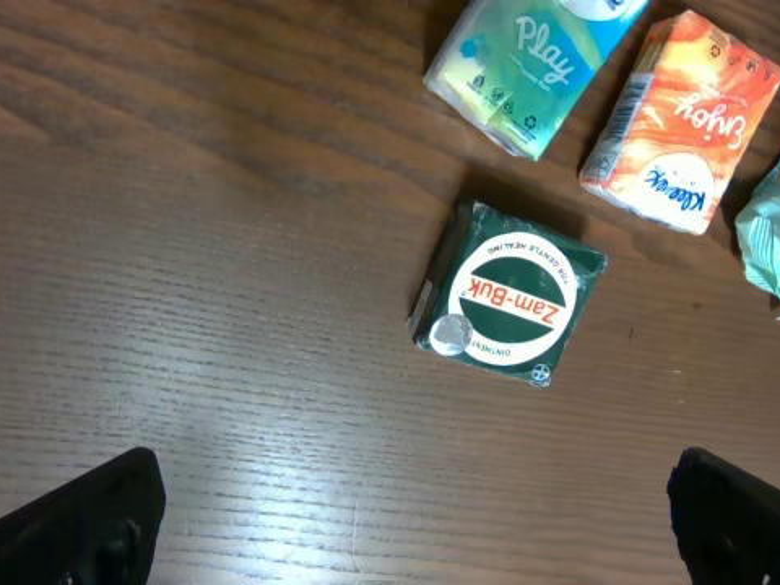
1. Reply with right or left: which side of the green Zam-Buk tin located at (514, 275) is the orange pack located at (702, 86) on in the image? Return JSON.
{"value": "right"}
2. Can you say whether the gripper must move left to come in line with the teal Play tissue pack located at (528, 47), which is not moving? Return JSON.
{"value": false}
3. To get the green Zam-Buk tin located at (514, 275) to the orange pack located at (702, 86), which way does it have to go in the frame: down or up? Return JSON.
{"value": "up"}
